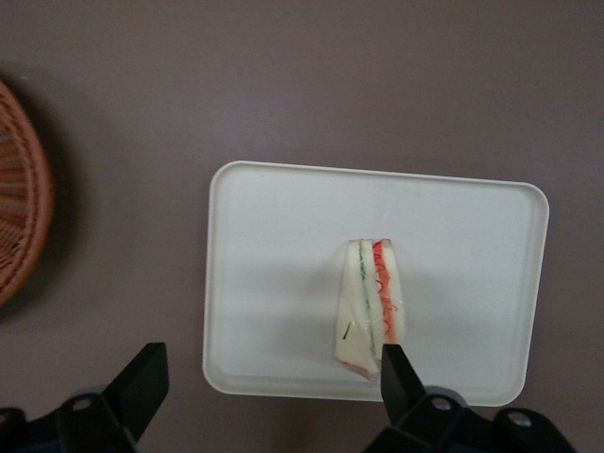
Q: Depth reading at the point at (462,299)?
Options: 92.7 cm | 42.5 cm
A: 42.5 cm
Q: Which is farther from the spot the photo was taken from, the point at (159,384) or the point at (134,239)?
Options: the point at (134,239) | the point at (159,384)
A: the point at (134,239)
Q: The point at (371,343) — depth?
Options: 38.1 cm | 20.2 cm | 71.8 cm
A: 38.1 cm
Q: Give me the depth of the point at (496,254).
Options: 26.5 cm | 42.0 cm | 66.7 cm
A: 42.0 cm
